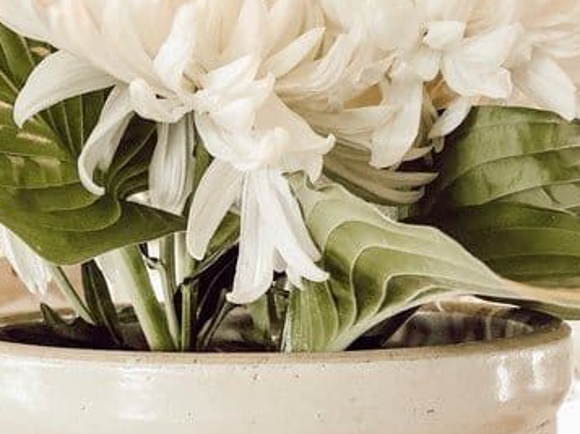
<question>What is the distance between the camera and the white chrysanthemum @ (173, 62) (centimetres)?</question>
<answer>The camera is 61 cm from the white chrysanthemum @ (173, 62).</answer>
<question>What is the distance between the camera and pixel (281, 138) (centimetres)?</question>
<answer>The camera is 61 cm from pixel (281, 138).</answer>
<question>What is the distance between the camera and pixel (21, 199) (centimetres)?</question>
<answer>The camera is 67 cm from pixel (21, 199).</answer>
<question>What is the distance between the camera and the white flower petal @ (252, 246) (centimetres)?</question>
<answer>The camera is 65 cm from the white flower petal @ (252, 246).</answer>
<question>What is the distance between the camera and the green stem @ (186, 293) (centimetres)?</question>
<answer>The camera is 74 cm from the green stem @ (186, 293).</answer>
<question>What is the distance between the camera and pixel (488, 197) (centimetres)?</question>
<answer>The camera is 71 cm from pixel (488, 197).</answer>
